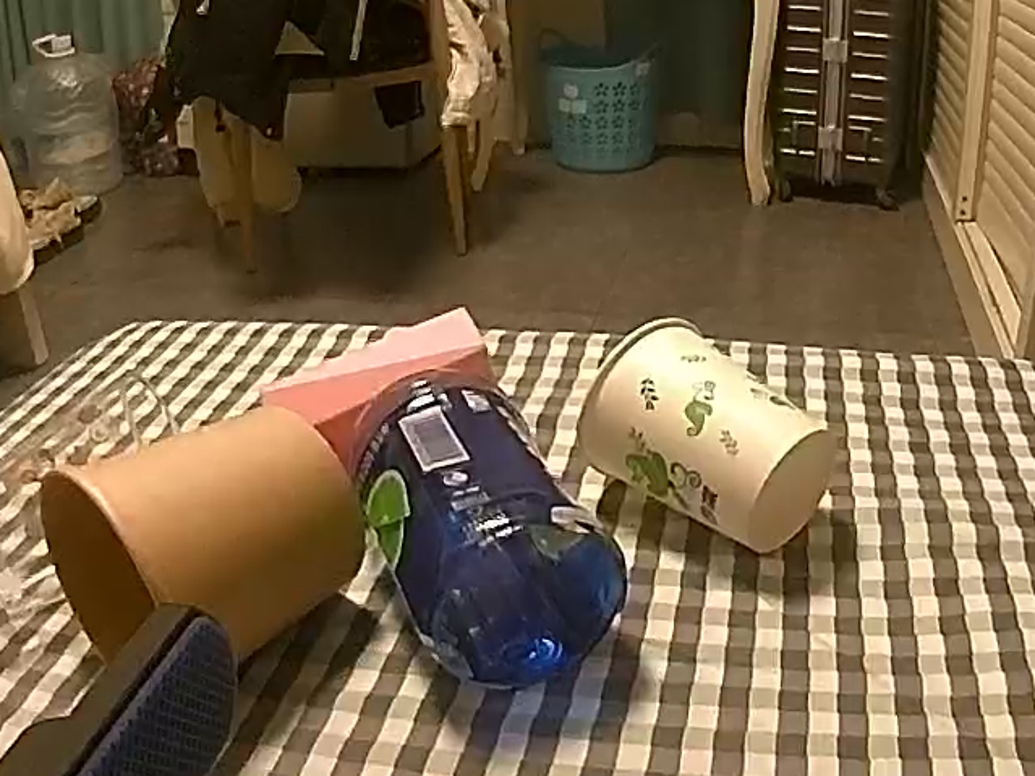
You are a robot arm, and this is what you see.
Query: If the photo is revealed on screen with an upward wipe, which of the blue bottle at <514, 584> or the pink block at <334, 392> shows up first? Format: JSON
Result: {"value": "the blue bottle"}
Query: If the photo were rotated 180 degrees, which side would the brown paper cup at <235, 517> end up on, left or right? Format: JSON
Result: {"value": "right"}
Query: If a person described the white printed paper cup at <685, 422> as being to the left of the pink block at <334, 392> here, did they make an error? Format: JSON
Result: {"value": "yes"}
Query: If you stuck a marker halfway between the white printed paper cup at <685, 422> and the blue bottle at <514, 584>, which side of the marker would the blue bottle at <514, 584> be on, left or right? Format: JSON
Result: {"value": "left"}
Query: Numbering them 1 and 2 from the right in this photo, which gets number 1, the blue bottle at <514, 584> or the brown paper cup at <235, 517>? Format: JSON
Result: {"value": "the blue bottle"}
